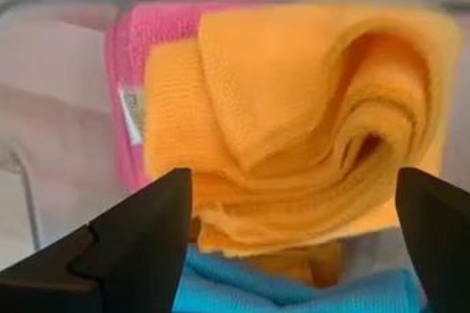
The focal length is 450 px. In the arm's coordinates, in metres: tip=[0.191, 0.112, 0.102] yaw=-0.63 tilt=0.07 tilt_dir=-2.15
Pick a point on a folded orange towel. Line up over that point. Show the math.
Folded orange towel: pixel (303, 120)
Going straight down, the gripper lands at: (286, 74)
Error right in the picture ≈ 0.007 m
Error up in the picture ≈ -0.017 m
Picture right, in the arm's axes = (cos(yaw), sin(yaw)) = (cos(-0.63), sin(-0.63)) = (0.808, -0.589)
Picture up, in the arm's axes = (-sin(yaw), cos(yaw)) = (0.589, 0.808)
Move = error right * picture right + error up * picture up = 0.007 * (0.808, -0.589) + (-0.017) * (0.589, 0.808) = (-0.004, -0.018) m
Target = tip + move = (0.191, 0.112) + (-0.004, -0.018) = (0.187, 0.094) m
Length of the move = sqrt((-0.004)^2 + (-0.018)^2) = 0.018 m
Already lined up (within 0.02 m)? 0.018 < 0.02, so yes
